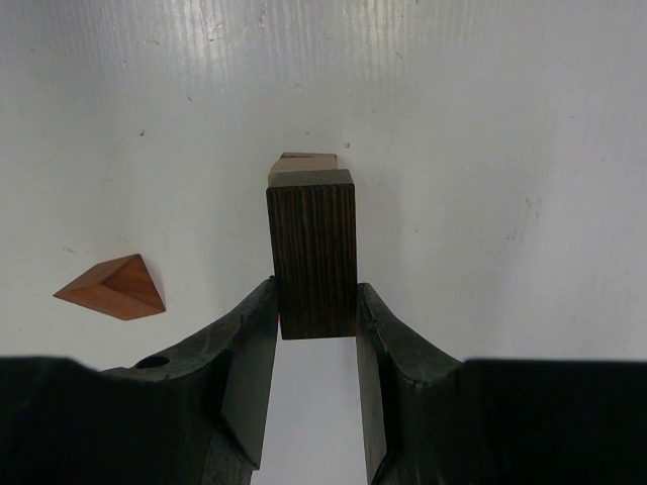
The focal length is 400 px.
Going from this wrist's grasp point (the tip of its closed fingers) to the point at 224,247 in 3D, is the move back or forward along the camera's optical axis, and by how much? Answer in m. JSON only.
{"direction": "forward", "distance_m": 0.089}

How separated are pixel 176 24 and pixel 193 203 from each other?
3.64 inches

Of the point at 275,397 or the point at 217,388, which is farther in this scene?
the point at 275,397

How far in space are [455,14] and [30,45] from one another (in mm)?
214

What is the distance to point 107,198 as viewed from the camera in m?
0.228

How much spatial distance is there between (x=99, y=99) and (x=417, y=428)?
0.229 meters

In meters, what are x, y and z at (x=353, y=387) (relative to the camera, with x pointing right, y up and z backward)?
(0.015, -0.102, -0.276)

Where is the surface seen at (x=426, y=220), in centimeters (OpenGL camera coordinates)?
(5.5, 1.2, -23.3)

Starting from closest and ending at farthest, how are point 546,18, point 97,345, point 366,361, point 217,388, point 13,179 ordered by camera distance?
1. point 217,388
2. point 366,361
3. point 546,18
4. point 13,179
5. point 97,345

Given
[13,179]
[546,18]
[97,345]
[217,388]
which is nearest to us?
[217,388]

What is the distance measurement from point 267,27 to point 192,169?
0.084 meters

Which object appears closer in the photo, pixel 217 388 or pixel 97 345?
pixel 217 388

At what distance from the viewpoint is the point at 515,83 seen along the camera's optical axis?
0.675 feet

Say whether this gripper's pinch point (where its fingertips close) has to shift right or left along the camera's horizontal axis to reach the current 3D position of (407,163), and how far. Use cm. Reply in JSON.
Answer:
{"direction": "right", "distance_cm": 4.8}

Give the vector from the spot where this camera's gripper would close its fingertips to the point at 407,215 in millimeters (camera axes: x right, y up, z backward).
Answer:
(50, 33, -82)

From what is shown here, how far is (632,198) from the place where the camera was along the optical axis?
227 millimetres

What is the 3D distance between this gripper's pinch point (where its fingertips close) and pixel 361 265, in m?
0.097

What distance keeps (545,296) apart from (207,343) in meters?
0.231

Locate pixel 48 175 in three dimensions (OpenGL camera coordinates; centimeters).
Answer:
(-16.1, 3.7, -22.3)

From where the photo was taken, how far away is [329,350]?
26.5cm

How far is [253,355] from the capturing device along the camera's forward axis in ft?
0.337

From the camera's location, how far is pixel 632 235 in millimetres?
236

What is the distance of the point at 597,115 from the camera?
21.1 cm

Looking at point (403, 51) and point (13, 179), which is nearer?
point (403, 51)

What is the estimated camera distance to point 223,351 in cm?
8.2

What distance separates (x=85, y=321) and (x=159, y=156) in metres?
0.125

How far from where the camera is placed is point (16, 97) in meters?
0.209
